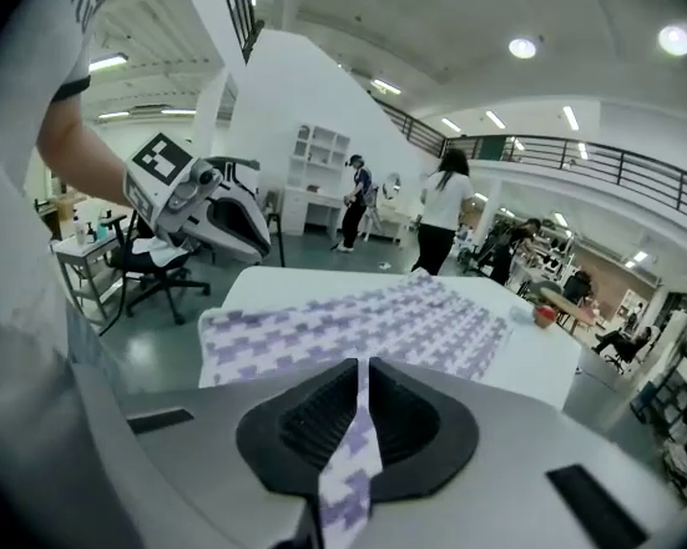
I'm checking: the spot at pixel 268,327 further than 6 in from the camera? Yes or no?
Yes.
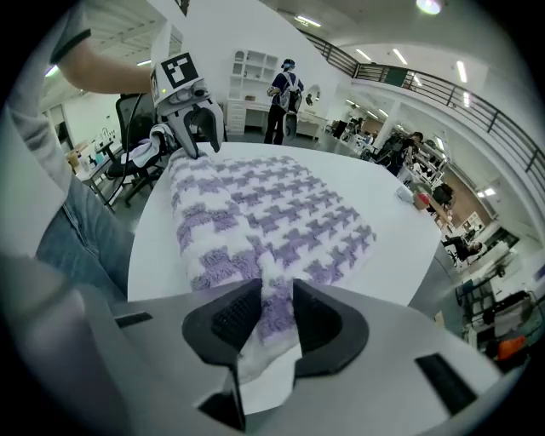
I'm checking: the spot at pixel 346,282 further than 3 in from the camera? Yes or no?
Yes.
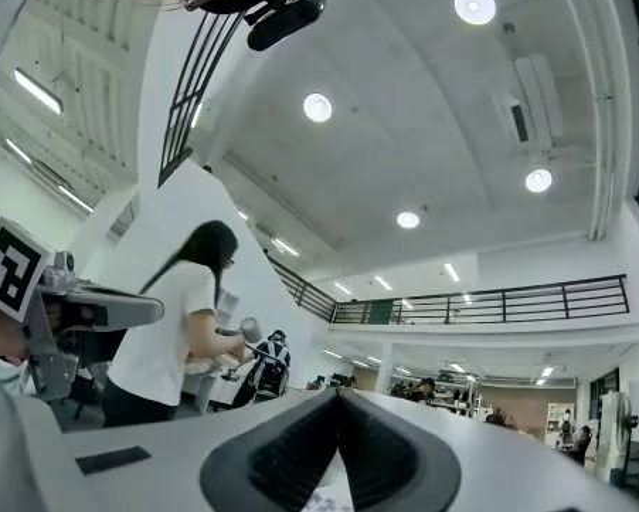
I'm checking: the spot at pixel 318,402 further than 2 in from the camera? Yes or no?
Yes.
